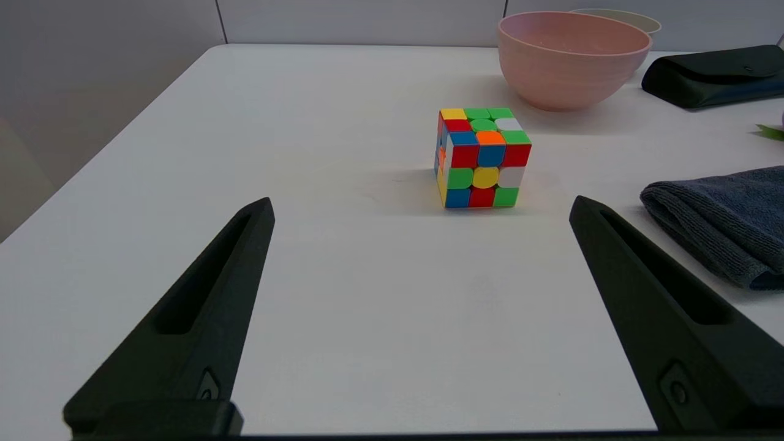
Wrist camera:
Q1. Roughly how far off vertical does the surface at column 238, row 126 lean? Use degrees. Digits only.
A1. 90

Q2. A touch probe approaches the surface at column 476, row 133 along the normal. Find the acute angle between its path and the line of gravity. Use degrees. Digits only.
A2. 0

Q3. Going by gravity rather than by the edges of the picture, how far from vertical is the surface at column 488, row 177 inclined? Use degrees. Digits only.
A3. 1

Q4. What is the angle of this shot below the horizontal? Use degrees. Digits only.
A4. 41

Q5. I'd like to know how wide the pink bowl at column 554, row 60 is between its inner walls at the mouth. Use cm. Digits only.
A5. 13.7

